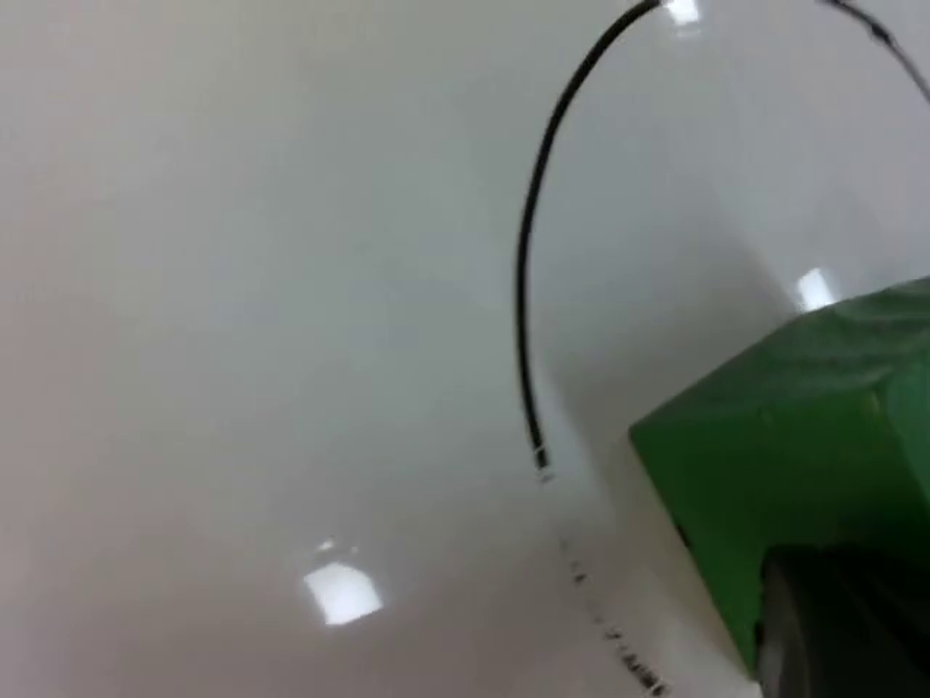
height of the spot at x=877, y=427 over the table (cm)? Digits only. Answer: 5.1
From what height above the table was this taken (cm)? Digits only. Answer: 13.0
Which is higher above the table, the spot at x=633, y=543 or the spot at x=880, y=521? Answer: spot at x=880, y=521
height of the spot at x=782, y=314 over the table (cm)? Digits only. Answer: 0.0
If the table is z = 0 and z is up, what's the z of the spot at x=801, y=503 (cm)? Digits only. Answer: 3.4
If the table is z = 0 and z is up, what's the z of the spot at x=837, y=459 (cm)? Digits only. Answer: 4.4
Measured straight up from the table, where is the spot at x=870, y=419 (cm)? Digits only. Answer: 5.1
